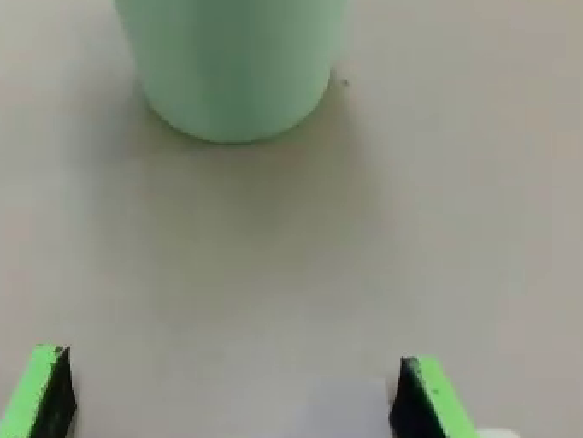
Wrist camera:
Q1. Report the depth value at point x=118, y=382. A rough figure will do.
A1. Approx. 0.16 meters.

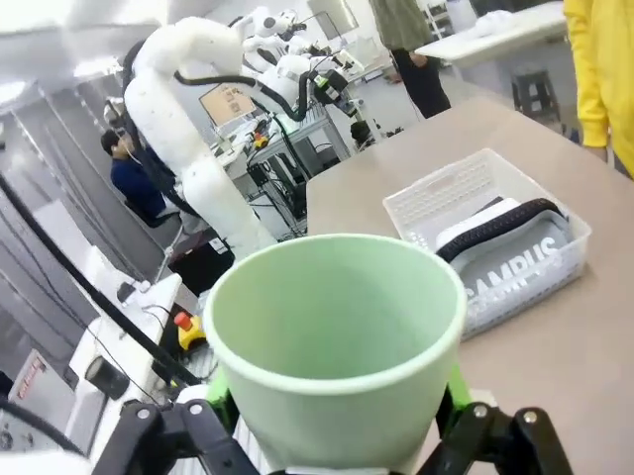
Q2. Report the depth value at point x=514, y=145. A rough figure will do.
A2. Approx. 0.65 meters.

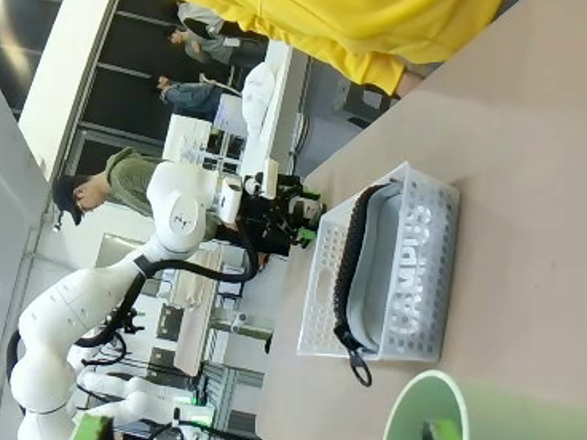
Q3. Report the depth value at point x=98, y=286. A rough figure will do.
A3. Approx. 1.02 meters.

